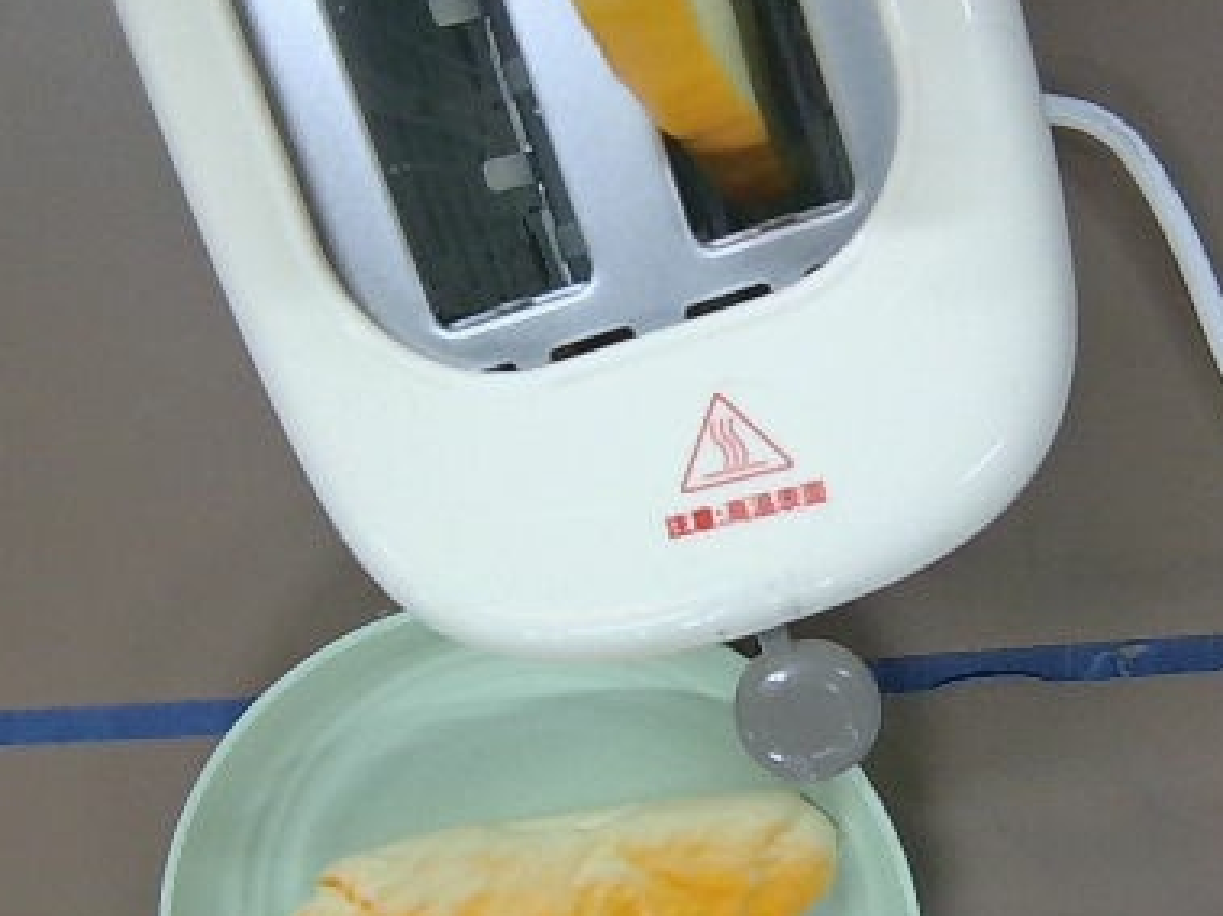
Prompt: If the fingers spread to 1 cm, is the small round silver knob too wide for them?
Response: yes

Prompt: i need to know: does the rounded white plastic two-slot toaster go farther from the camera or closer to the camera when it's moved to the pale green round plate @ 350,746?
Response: farther

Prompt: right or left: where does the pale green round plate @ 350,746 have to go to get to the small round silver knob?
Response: right

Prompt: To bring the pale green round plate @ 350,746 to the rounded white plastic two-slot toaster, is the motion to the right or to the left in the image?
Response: right

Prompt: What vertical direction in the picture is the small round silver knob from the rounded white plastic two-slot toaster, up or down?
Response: down

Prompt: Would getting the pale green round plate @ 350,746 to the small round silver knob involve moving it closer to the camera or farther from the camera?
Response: closer

